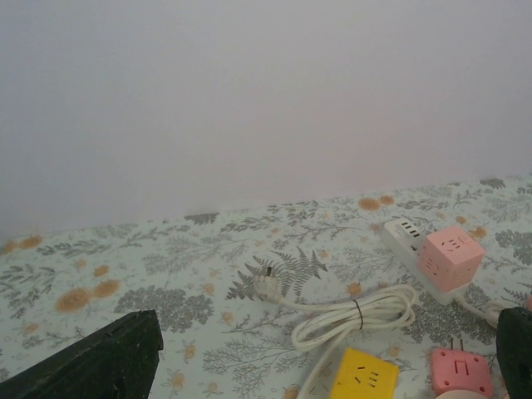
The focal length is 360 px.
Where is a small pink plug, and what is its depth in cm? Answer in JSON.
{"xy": [460, 367], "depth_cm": 42.5}
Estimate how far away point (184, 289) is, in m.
0.510
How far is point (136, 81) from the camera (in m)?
0.480
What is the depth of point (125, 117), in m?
0.505
